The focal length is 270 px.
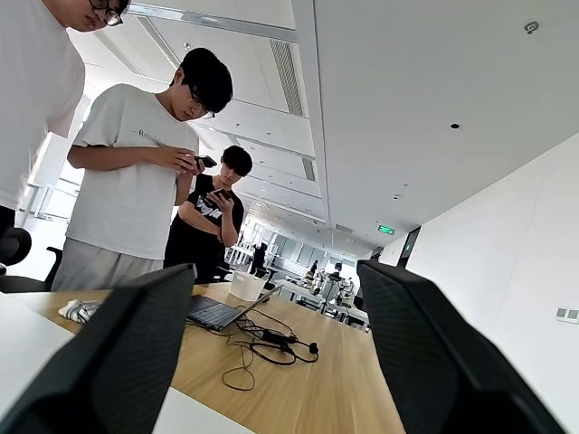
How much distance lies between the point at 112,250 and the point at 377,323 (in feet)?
3.636

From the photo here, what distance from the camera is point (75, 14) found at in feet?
2.403

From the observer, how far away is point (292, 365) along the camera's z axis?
2.618 ft

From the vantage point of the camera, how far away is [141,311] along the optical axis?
0.067 meters

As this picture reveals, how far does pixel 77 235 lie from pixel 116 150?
0.327 meters

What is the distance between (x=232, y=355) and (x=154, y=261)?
0.589 m

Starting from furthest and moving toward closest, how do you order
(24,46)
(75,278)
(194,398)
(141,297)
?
(75,278)
(24,46)
(194,398)
(141,297)

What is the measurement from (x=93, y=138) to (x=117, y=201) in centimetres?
21.3

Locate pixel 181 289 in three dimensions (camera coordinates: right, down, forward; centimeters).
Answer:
(-3.5, 1.8, 9.2)

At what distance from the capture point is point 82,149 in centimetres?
90.8

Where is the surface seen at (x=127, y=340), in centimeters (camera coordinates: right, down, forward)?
(-3.6, 2.3, 6.2)

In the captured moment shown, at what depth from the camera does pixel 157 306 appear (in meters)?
0.075

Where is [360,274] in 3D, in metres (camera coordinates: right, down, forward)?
(0.026, 0.014, 0.098)

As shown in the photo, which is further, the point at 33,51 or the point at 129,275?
the point at 129,275

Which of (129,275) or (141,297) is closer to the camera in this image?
(141,297)

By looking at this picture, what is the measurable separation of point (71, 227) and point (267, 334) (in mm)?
786

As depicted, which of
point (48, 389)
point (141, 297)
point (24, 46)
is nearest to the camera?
point (48, 389)

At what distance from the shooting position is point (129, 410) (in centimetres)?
6.2

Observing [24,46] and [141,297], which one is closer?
[141,297]

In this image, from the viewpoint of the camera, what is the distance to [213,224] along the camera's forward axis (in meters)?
1.384

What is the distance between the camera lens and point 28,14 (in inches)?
26.62

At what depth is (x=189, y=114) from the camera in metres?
1.023

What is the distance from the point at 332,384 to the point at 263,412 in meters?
0.321
